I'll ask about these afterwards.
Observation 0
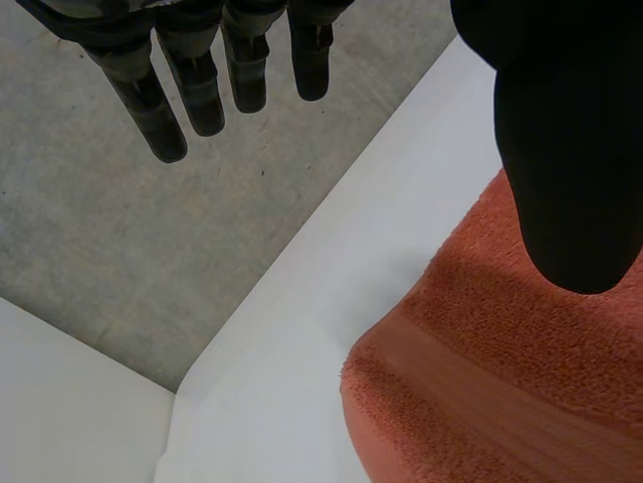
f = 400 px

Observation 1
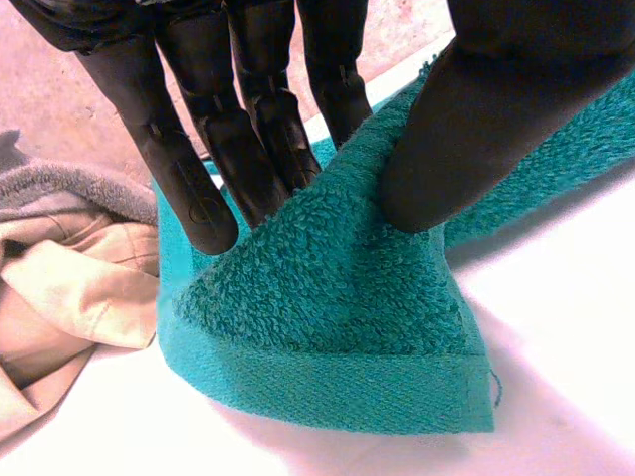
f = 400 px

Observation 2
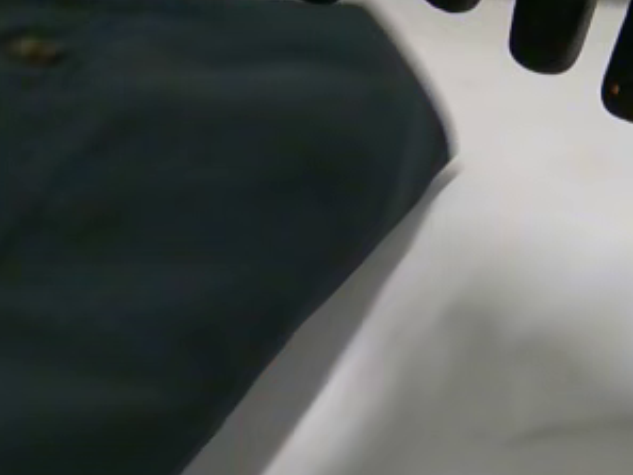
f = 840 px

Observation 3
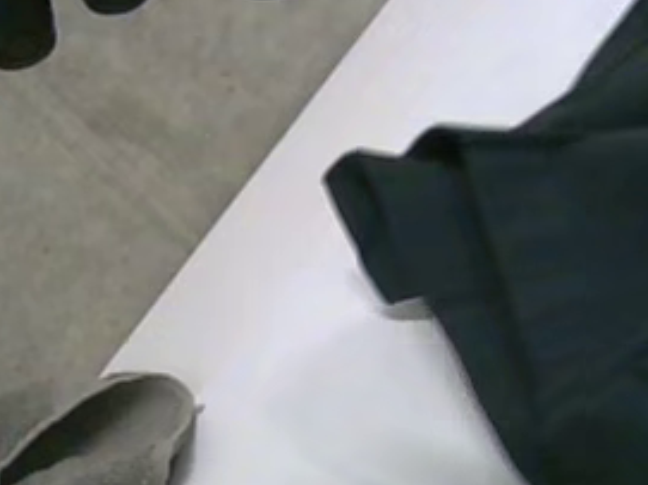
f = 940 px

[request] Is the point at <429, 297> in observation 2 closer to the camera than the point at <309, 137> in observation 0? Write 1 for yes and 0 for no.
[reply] 1
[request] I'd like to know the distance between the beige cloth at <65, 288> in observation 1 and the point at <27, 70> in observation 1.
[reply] approximately 0.423 m
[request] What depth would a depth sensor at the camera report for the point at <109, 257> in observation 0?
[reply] approximately 0.567 m
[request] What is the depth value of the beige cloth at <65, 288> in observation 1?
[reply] approximately 0.232 m
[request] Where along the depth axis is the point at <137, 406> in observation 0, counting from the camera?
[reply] approximately 0.526 m
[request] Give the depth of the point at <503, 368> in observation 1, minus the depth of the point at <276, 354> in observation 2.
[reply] -0.100 m
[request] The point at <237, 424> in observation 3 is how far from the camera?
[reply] approximately 0.467 m
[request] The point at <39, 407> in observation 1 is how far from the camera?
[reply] approximately 0.222 m
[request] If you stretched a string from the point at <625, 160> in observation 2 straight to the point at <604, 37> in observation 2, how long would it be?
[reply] approximately 0.218 m
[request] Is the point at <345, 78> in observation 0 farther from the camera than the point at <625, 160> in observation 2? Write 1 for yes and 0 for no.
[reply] 1
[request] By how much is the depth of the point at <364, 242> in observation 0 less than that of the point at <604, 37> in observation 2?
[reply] 0.139 m
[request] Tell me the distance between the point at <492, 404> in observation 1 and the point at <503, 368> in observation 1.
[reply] approximately 0.012 m
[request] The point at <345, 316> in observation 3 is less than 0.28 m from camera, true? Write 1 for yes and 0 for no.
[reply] 0
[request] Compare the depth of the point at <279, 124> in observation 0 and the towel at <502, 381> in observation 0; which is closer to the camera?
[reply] the towel at <502, 381> in observation 0
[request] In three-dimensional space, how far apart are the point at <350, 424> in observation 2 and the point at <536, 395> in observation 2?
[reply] approximately 0.047 m
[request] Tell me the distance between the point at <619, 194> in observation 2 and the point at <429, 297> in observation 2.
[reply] approximately 0.104 m
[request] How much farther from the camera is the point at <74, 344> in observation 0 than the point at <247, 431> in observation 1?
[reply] 0.401 m
